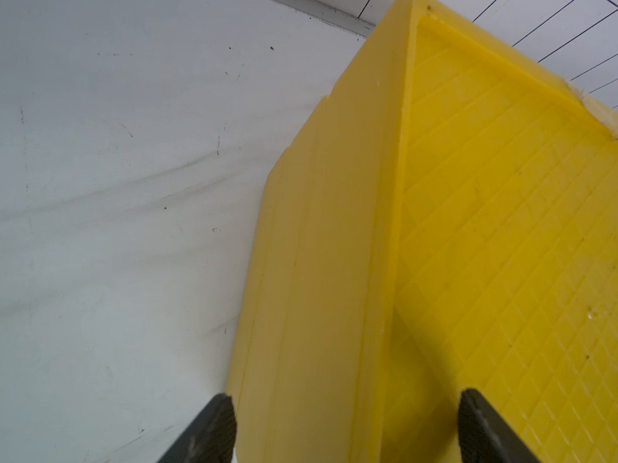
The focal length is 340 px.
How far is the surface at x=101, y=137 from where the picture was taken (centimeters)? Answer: 27.4 cm
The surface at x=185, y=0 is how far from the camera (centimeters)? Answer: 31.0 cm
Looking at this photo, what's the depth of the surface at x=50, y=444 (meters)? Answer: 0.242 m
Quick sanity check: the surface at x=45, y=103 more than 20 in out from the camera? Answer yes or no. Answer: no
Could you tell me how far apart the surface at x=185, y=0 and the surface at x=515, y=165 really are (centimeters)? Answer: 32.1 cm
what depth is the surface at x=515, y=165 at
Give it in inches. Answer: 4.7 in
